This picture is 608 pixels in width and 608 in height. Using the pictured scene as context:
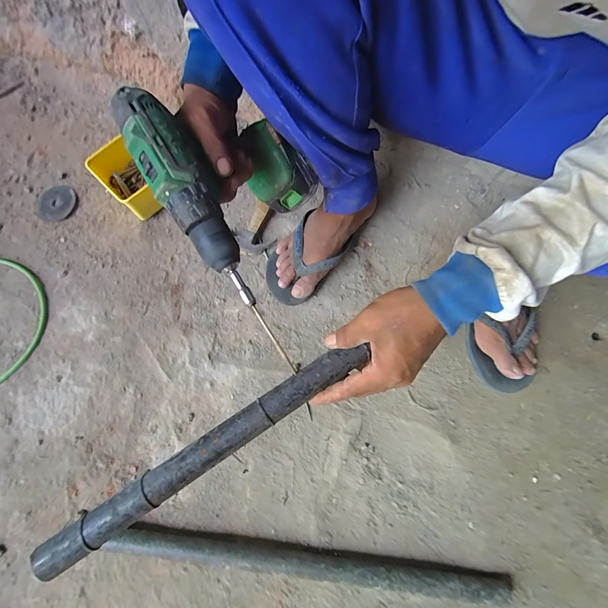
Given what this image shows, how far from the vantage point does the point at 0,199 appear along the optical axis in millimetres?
605

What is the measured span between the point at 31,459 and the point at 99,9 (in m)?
0.735

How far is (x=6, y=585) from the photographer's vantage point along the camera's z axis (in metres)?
0.477

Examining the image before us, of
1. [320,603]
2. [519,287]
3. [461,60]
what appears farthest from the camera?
[320,603]

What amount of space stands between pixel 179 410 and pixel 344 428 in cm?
27.2

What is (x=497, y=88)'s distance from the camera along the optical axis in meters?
0.327

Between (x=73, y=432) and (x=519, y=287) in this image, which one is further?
(x=73, y=432)

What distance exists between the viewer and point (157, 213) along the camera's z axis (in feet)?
1.944

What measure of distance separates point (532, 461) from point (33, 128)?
3.620 feet

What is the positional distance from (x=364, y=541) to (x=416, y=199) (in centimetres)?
57.9

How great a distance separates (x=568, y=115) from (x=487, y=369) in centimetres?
34.2

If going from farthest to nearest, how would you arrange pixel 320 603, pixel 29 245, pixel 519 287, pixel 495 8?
1. pixel 29 245
2. pixel 320 603
3. pixel 495 8
4. pixel 519 287

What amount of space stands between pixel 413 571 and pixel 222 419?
1.166 feet

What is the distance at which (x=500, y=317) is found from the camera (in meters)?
0.285

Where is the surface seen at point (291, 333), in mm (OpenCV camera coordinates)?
(-22, 50, 547)

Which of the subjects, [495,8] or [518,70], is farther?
[518,70]

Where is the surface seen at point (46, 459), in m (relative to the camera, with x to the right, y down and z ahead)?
(-0.414, 0.250, 0.508)

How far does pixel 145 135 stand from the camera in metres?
0.288

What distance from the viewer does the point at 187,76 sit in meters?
0.355

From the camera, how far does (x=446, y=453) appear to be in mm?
492

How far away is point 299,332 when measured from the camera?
1.794 ft

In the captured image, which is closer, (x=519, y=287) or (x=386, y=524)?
(x=519, y=287)

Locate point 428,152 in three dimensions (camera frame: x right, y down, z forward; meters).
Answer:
(0.221, -0.271, 0.562)
